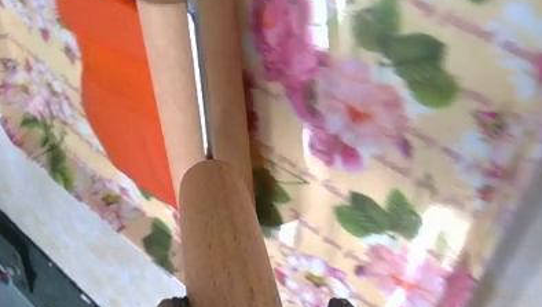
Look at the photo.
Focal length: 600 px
(1) Report the depth value at the spot at (83, 92).
Solution: 30.5 cm
(2) Let me know whether the spot at (249, 167) is farther from the camera than 30 cm.
Solution: No
(3) Quick check: how far is the spot at (222, 205) from the spot at (83, 92)?
Solution: 16.8 cm
